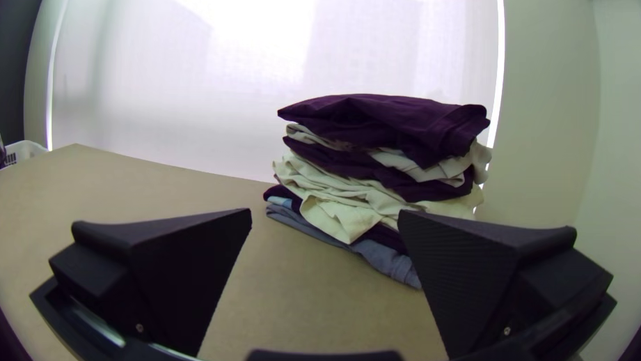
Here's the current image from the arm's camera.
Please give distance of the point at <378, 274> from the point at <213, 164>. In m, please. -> 0.515 m.
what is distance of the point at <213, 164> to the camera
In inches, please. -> 24.1 in.
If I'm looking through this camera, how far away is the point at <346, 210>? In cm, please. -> 34.2 cm.
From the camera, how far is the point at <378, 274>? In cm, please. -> 29.7 cm.
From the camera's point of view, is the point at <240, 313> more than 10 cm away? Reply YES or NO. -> YES.
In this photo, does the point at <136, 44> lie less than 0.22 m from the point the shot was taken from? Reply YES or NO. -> NO.
